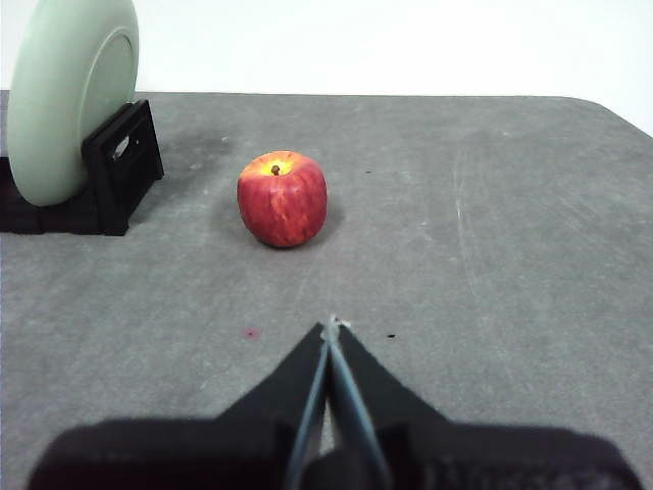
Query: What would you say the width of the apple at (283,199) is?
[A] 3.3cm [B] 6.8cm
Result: B
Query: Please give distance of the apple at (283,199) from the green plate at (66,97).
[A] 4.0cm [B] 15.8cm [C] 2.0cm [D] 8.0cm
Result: B
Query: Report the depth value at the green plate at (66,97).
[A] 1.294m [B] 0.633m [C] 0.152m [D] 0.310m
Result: D
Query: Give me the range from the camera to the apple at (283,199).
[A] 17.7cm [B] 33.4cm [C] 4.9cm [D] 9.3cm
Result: B
